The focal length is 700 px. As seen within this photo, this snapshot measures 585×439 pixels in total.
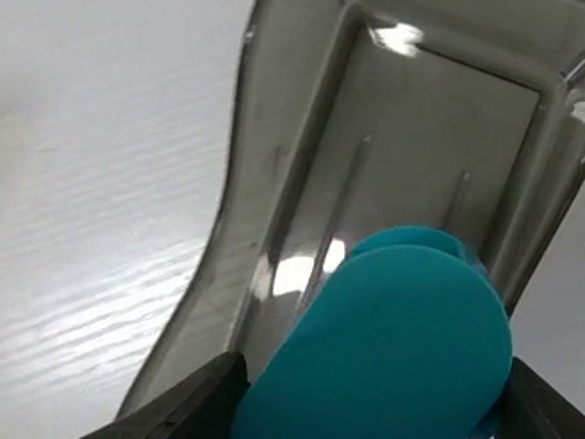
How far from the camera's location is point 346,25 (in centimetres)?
21.4

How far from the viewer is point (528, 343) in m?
0.21

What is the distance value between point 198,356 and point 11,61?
0.377ft

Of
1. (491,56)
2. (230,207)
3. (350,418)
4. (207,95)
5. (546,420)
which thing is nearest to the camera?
(546,420)

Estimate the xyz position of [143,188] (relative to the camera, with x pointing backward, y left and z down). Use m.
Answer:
(-0.231, 0.046, -0.009)

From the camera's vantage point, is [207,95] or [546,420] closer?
[546,420]

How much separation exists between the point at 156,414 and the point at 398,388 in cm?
4.3

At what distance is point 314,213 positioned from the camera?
218 mm

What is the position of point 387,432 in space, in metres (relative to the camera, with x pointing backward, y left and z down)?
(-0.126, -0.017, 0.039)

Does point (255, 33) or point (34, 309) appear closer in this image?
point (255, 33)

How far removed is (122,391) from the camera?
234 mm

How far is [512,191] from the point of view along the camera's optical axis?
20.5 centimetres

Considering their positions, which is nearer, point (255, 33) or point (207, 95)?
point (255, 33)

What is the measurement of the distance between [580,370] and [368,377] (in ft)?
0.35

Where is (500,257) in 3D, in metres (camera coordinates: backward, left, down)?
(-0.205, -0.063, 0.011)

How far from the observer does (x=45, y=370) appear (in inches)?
9.42

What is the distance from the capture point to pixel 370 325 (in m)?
0.13

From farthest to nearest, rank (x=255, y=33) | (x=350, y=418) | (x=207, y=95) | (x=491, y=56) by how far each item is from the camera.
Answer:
(x=207, y=95) → (x=491, y=56) → (x=255, y=33) → (x=350, y=418)

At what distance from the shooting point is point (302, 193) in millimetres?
219

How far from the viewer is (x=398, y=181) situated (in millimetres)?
212

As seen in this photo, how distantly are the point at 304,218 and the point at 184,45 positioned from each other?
0.212 ft

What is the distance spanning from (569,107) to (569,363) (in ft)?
0.25
